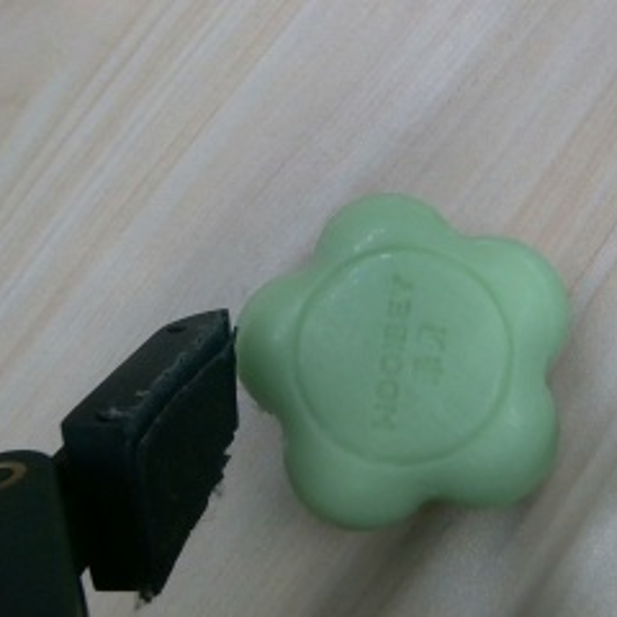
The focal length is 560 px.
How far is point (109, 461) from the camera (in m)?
0.063
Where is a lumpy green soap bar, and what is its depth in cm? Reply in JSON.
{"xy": [399, 340], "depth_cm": 9.8}
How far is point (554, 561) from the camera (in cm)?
12.3
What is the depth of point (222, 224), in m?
0.143
